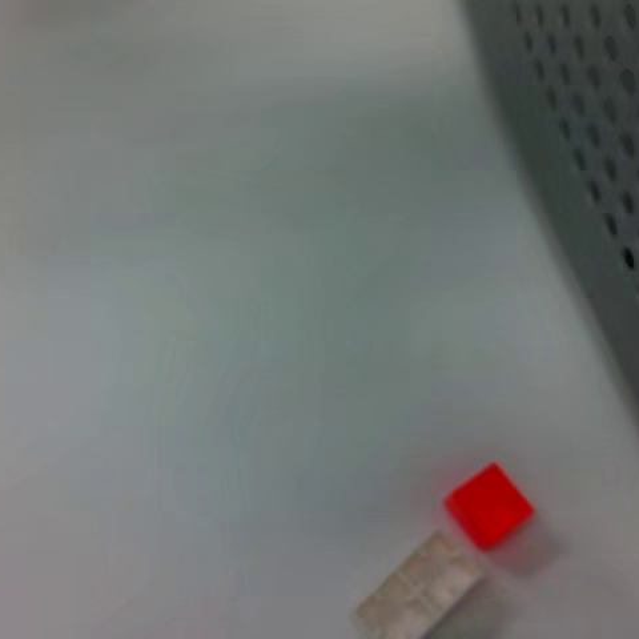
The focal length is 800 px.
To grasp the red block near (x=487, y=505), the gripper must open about 0.7in.
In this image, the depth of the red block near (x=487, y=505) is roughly 9.0in.
